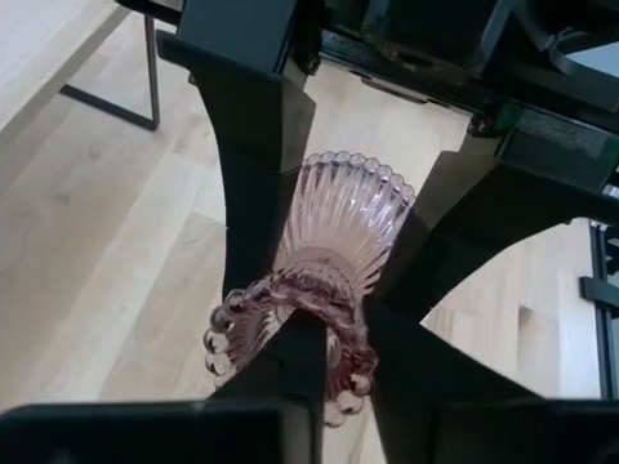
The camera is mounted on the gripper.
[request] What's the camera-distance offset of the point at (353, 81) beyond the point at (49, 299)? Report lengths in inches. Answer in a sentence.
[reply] From the viewpoint, the point at (353, 81) is farther than the point at (49, 299) by approximately 7.7 inches.
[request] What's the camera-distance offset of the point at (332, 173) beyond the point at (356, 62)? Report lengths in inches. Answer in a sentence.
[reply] From the viewpoint, the point at (332, 173) is farther than the point at (356, 62) by approximately 1.4 inches.
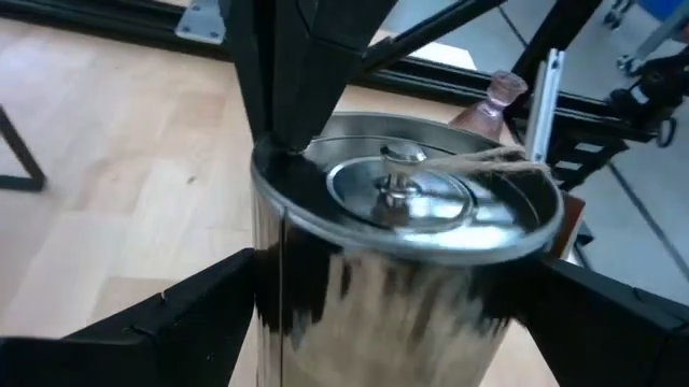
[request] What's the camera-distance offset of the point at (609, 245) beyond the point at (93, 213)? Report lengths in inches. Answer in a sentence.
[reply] From the viewpoint, the point at (609, 245) is farther than the point at (93, 213) by approximately 58.3 inches.
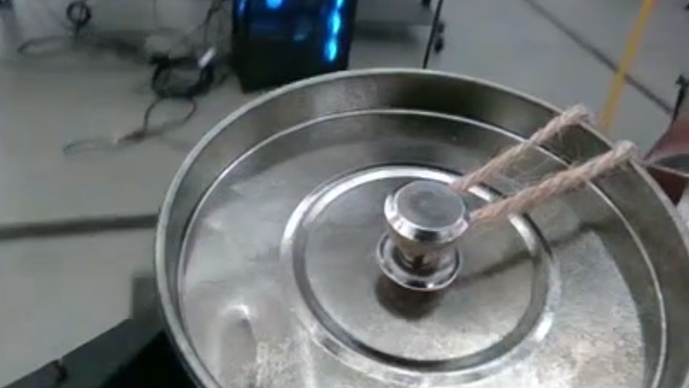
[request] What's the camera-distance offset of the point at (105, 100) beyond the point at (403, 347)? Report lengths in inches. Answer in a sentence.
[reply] From the viewpoint, the point at (105, 100) is farther than the point at (403, 347) by approximately 82.1 inches.
